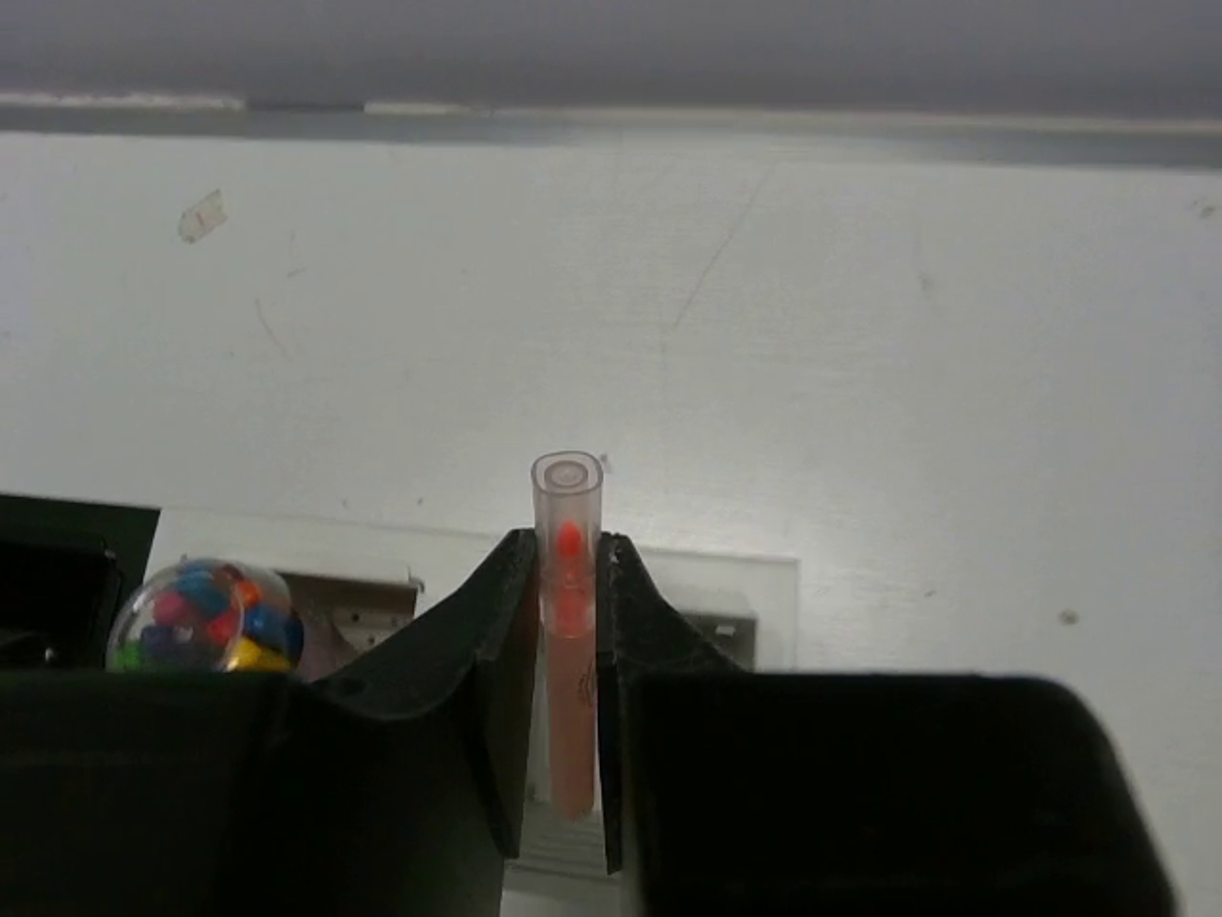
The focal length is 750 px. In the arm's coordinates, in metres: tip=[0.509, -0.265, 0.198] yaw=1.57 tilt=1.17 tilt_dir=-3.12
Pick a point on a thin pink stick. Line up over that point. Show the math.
Thin pink stick: at (566, 631)
Going straight down, the gripper lands at: (569, 550)
Offset right in the image ~ 0.000 m
Offset up in the image ~ -0.016 m
Image right, in the arm's axes = (cos(yaw), sin(yaw)) = (cos(1.57), sin(1.57)) = (0.001, 1.000)
Image up, in the arm's axes = (-sin(yaw), cos(yaw)) = (-1.000, 0.001)
Move = offset right * image right + offset up * image up = 0.000 * (0.001, 1.000) + (-0.016) * (-1.000, 0.001) = (0.016, 0.000) m
Target = tip + move = (0.509, -0.265) + (0.016, 0.000) = (0.525, -0.265) m
Length of the move = sqrt(0.016**2 + 0.000**2) = 0.016 m
Lined up to begin with (within 0.02 m)? 0.016 < 0.02, so yes
